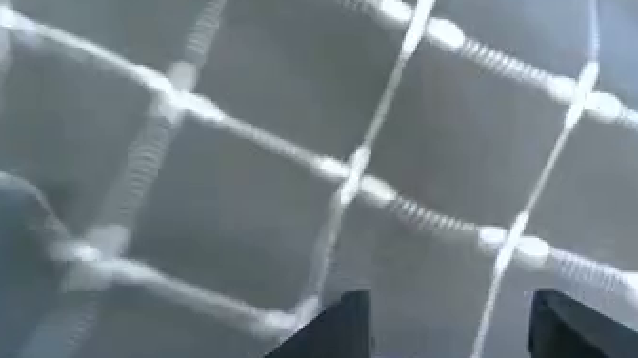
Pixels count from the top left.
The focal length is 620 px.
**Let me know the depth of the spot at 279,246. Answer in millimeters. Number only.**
115

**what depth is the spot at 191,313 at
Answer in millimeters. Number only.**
114

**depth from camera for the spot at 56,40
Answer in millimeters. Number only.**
112

